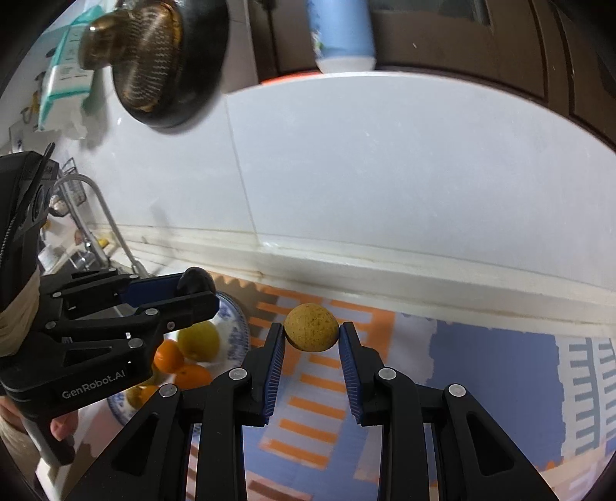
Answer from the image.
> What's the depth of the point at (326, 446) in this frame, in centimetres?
about 15.7 cm
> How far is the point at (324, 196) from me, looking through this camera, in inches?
about 9.5 in
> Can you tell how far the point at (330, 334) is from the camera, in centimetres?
about 10.9 cm
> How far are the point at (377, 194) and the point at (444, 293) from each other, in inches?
about 5.5 in
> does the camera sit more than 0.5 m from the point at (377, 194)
no
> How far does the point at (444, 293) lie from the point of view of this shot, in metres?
about 0.245 m
